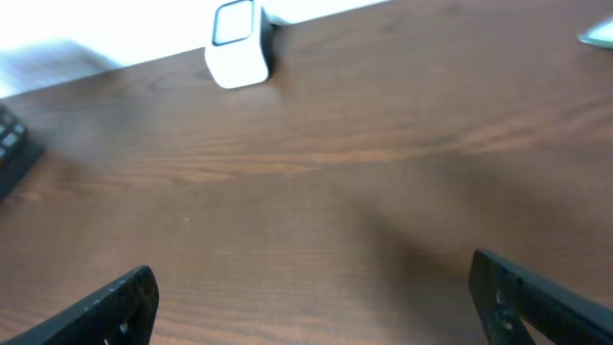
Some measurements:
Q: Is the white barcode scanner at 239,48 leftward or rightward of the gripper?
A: left
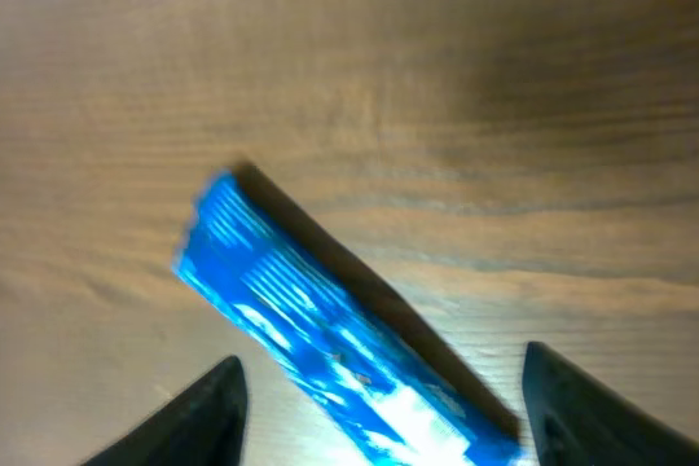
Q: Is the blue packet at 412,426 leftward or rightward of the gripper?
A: right
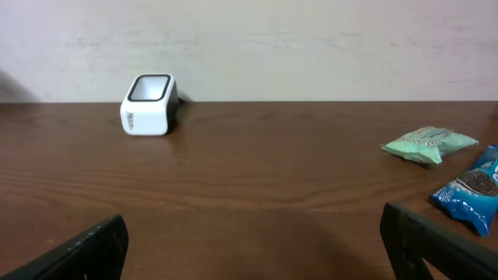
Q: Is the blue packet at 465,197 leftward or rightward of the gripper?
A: right
